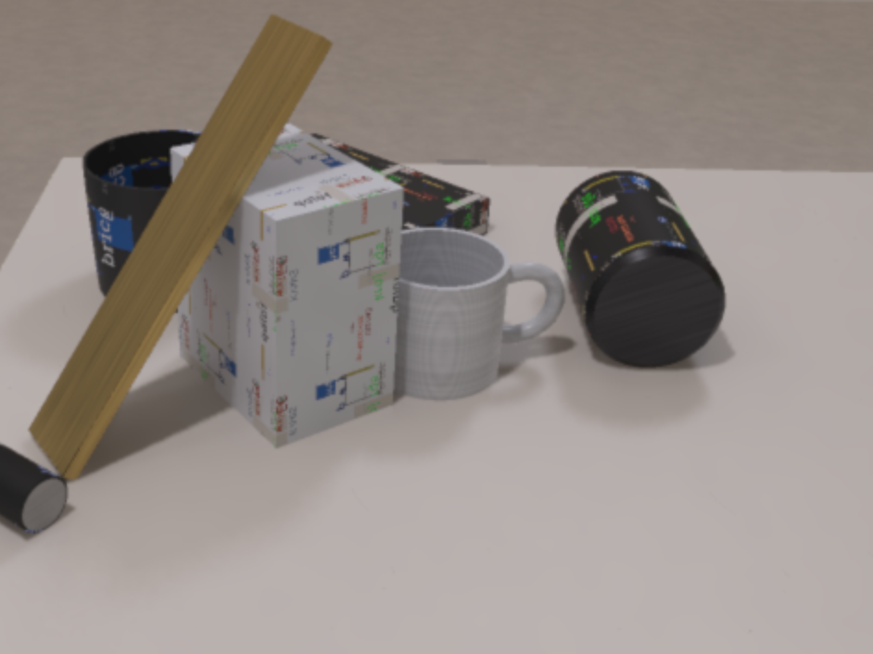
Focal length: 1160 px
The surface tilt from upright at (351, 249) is 0°.
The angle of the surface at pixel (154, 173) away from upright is 3°.
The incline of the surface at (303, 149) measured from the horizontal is 0°.
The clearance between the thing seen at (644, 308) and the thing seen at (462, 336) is 0.4 inches.
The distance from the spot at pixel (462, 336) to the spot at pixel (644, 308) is 4.1 inches.
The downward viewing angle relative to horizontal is 30°.
